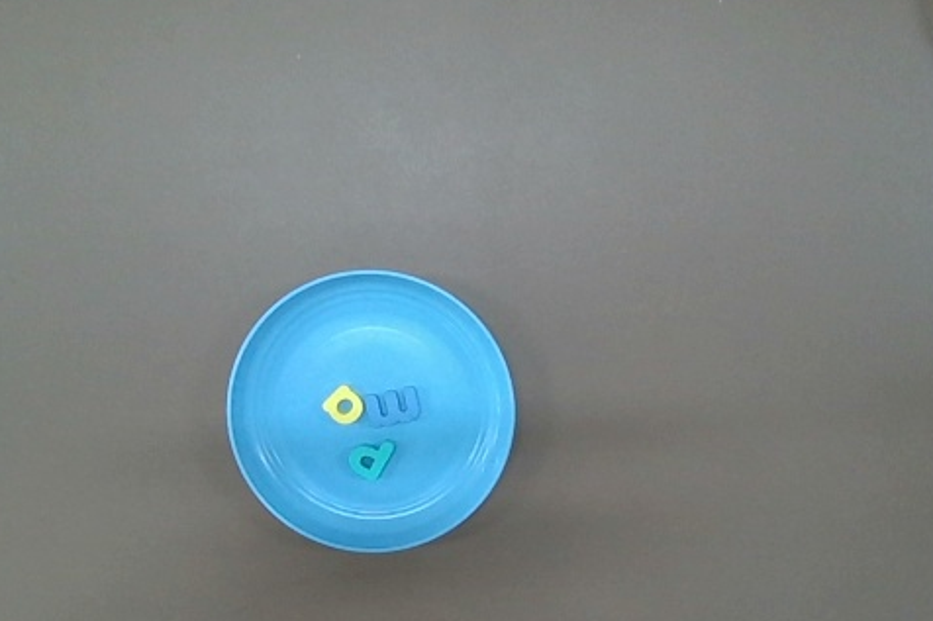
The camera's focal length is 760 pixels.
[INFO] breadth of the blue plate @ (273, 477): 0.198 m.
